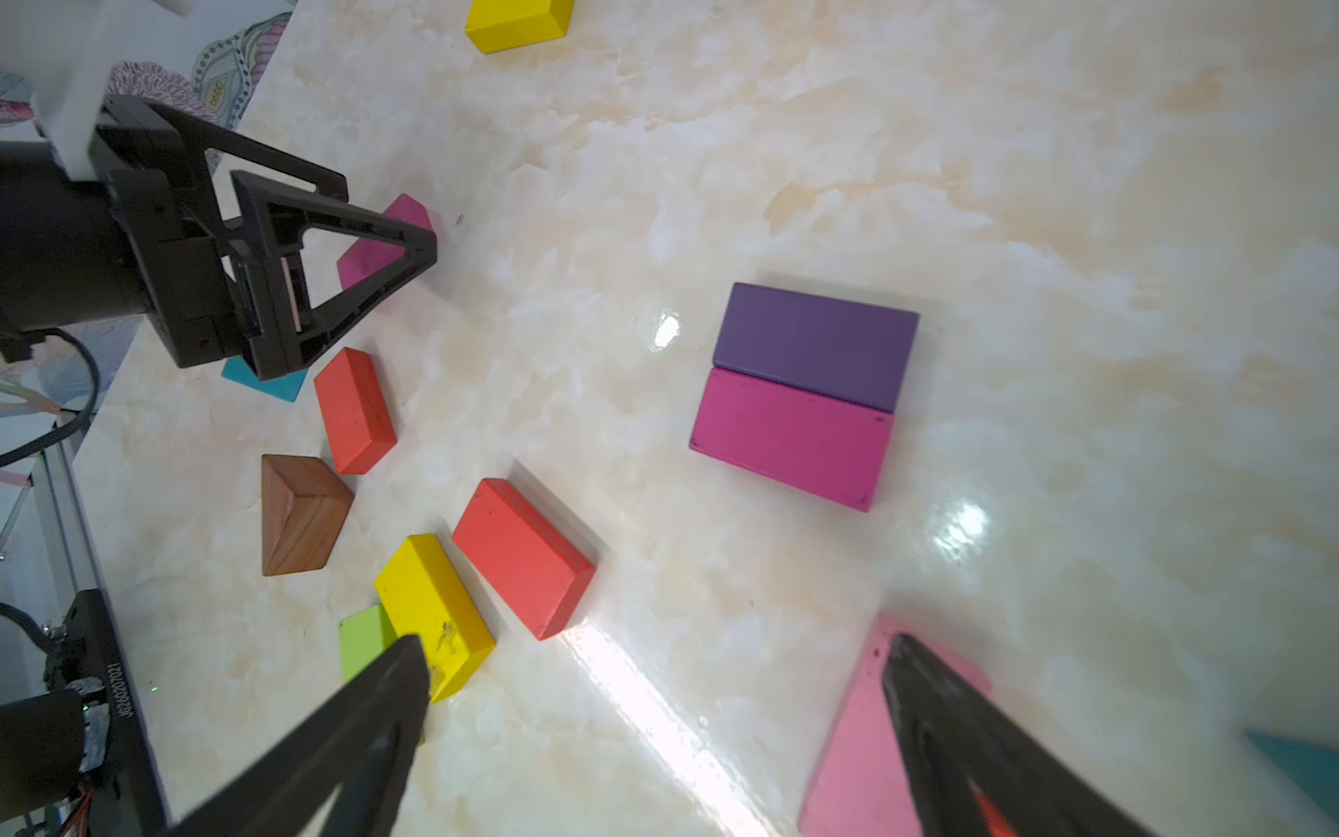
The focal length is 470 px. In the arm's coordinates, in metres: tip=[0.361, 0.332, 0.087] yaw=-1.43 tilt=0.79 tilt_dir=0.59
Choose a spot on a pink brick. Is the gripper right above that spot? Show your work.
Pink brick: at (854, 754)
Spot straight below the gripper: (744, 608)
Error right in the picture ≈ 0.033 m
Error up in the picture ≈ -0.031 m
Picture right, in the arm's axes = (cos(yaw), sin(yaw)) = (cos(-1.43), sin(-1.43)) = (0.140, -0.990)
Picture up, in the arm's axes = (-sin(yaw), cos(yaw)) = (0.990, 0.140)
Move = error right × picture right + error up × picture up = 0.033 × (0.140, -0.990) + (-0.031) × (0.990, 0.140) = (-0.026, -0.037) m
Goal = tip + move = (0.361, 0.332) + (-0.026, -0.037) = (0.335, 0.295) m
Length of the move = √((-0.026)² + (-0.037)²) = 0.045 m
Lined up (within 0.02 m)? 0.045 ≥ 0.02, so no
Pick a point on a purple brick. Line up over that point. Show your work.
Purple brick: at (814, 345)
Spot straight below the gripper: (744, 608)
Error right in the picture ≈ 0.030 m
Error up in the picture ≈ 0.080 m
Picture right, in the arm's axes = (cos(yaw), sin(yaw)) = (cos(-1.43), sin(-1.43)) = (0.140, -0.990)
Picture up, in the arm's axes = (-sin(yaw), cos(yaw)) = (0.990, 0.140)
Move = error right × picture right + error up × picture up = 0.030 × (0.140, -0.990) + 0.080 × (0.990, 0.140) = (0.083, -0.018) m
Goal = tip + move = (0.361, 0.332) + (0.083, -0.018) = (0.444, 0.314) m
Length of the move = √(0.083² + (-0.018)²) = 0.085 m
Lined up before the move (within 0.02 m)? 0.085 ≥ 0.02, so no
